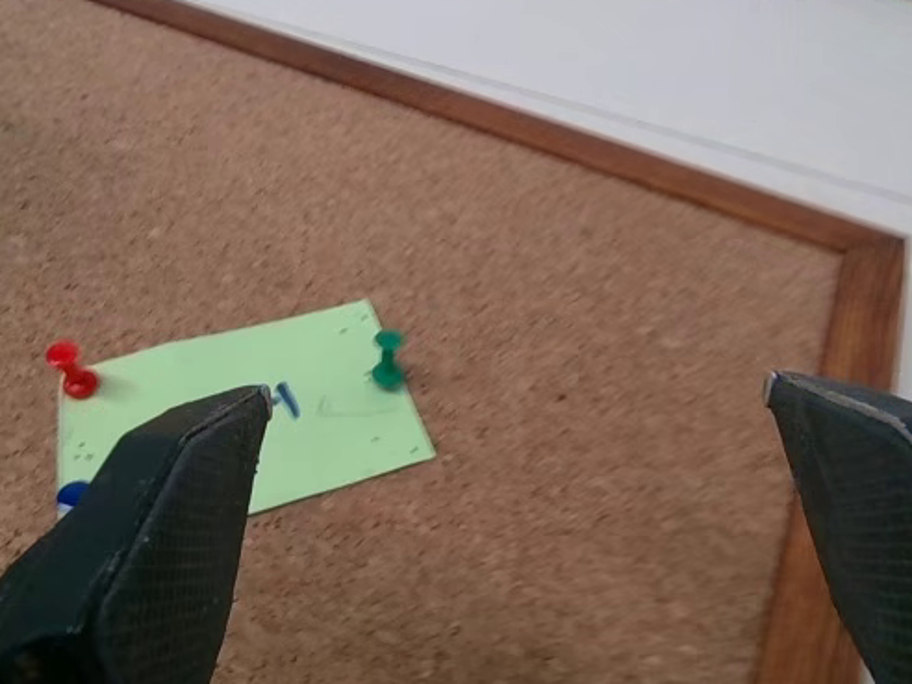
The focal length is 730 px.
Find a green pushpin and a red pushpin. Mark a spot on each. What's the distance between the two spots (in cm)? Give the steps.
Green pushpin: at (388, 373), depth ~ 17.0 cm
Red pushpin: at (82, 382), depth ~ 16.4 cm
Gap across the image ~ 6.9 cm
Depth gap = 17.0 - 16.4 = 0.6 cm
Straight-line distance = sqrt(gap across the image**2 + depth gap**2) = sqrt(6.9**2 + 0.6**2) = 6.9 cm
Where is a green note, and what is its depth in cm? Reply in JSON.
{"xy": [354, 430], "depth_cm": 16.4}
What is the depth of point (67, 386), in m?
0.163
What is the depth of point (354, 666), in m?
0.131
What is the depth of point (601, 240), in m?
0.217
